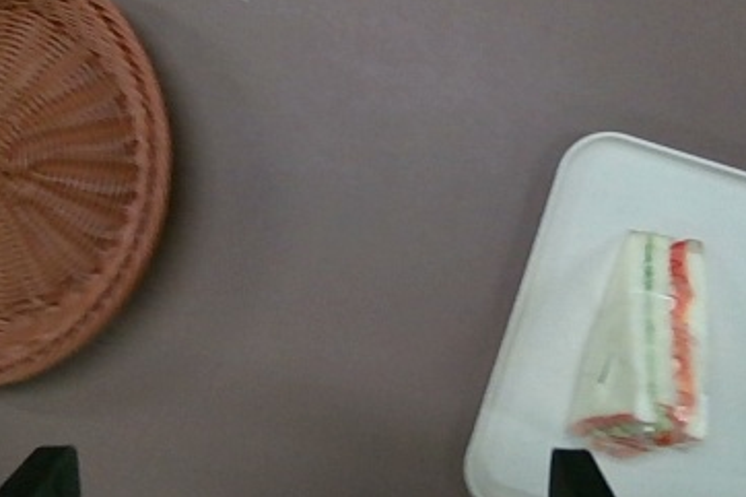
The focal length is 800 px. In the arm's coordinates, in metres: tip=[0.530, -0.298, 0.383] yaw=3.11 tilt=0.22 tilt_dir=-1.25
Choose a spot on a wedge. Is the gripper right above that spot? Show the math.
Wedge: at (648, 343)
Where the gripper would land: (404, 301)
Offset right in the picture ≈ 0.143 m
Offset up in the picture ≈ -0.020 m
Picture right, in the arm's axes = (cos(yaw), sin(yaw)) = (cos(3.11), sin(3.11)) = (-1.000, 0.032)
Picture up, in the arm's axes = (-sin(yaw), cos(yaw)) = (-0.032, -1.000)
Move = offset right × picture right + offset up × picture up = 0.143 × (-1.000, 0.032) + (-0.020) × (-0.032, -1.000) = (-0.142, 0.025) m
Target = tip + move = (0.530, -0.298) + (-0.142, 0.025) = (0.388, -0.273) m
Distance to move = √((-0.142)² + 0.025²) = 0.144 m
Lined up (within 0.02 m)? 0.144 ≥ 0.02, so no
